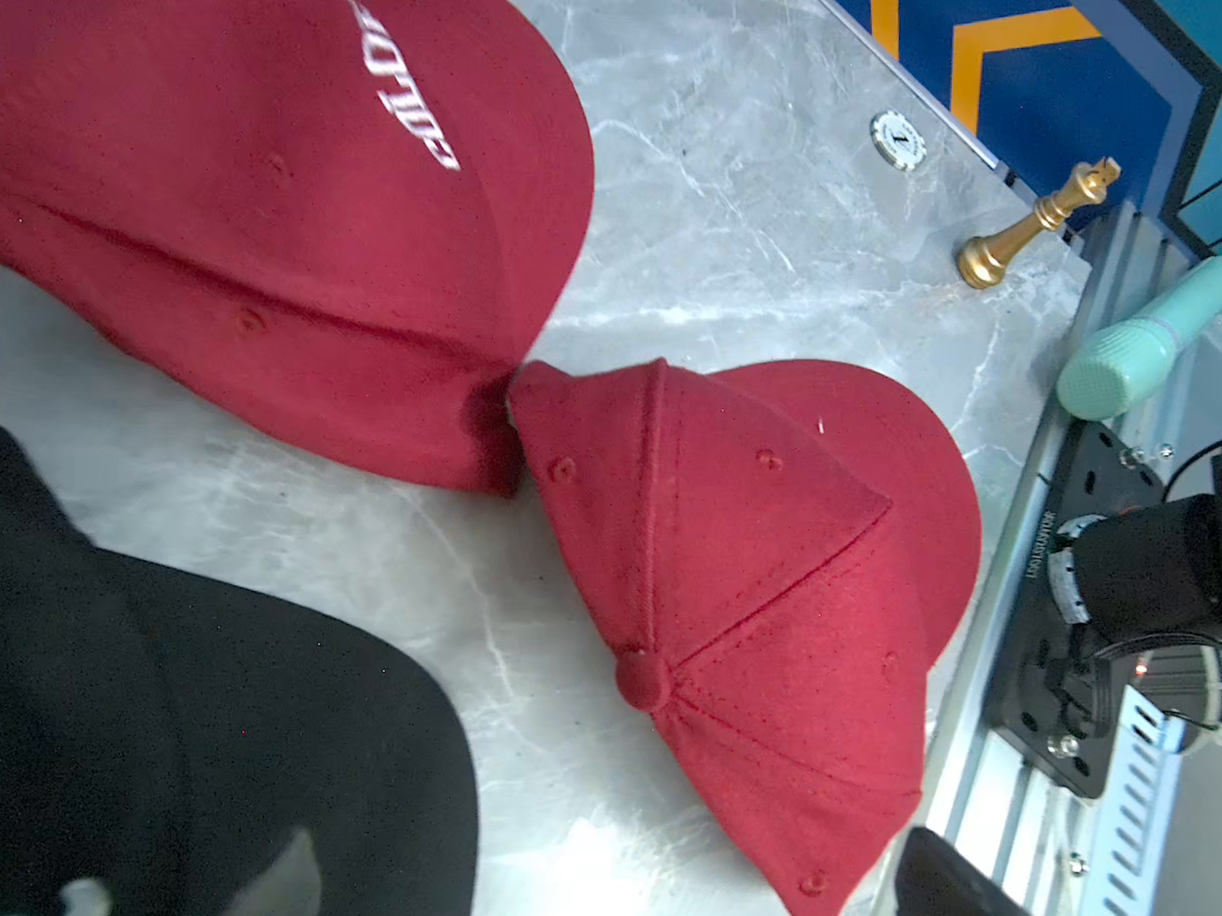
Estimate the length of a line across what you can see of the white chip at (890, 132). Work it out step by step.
Real size ≈ 3.9 cm
Edge pixels: (876, 115), (917, 166)
Size in the image = sqrt((917 - 876)^2 + (166 - 115)^2) = 65 px
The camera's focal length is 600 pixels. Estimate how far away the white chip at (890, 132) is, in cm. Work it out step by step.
Depth = focal length * real size / size in the image = 600 * 3.9 / 65 = 36.0 cm
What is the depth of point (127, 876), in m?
0.153
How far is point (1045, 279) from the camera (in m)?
0.397
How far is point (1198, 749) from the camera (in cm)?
33.4
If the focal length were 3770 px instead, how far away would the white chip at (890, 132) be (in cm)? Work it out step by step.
Depth = focal length * real size / size in the image = 3770 * 3.9 / 65 = 226.2 cm
